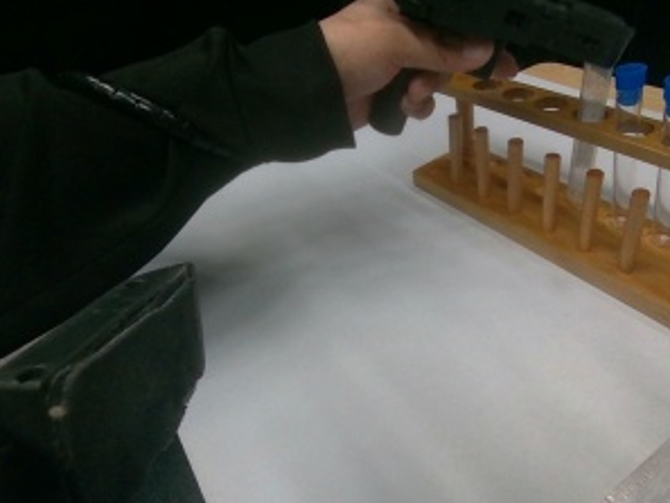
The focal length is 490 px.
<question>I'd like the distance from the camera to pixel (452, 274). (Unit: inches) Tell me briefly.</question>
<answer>Roughly 13.2 inches.</answer>
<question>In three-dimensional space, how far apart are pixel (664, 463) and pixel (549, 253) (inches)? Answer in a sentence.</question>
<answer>I get 7.7 inches.</answer>
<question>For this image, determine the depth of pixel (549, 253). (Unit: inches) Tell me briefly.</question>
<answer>About 12.6 inches.</answer>
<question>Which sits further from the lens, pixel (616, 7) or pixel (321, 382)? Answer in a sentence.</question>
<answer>Pixel (616, 7) is further away.</answer>
